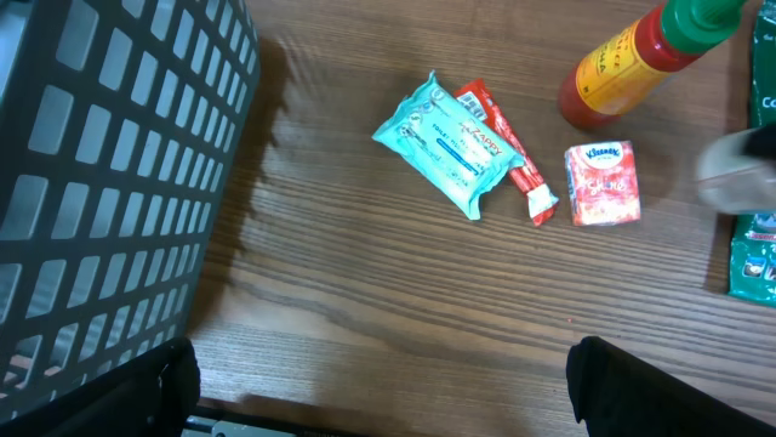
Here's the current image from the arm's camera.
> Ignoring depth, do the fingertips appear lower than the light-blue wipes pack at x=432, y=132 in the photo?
yes
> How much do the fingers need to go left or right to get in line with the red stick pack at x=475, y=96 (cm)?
right by 8.5 centimeters
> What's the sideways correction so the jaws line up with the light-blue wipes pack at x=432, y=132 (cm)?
right by 4.0 centimeters
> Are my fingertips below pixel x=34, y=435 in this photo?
no
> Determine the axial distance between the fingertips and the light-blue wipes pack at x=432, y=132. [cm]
roughly 28.7 centimeters
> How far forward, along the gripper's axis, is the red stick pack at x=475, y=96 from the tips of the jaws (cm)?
roughly 32.6 centimeters
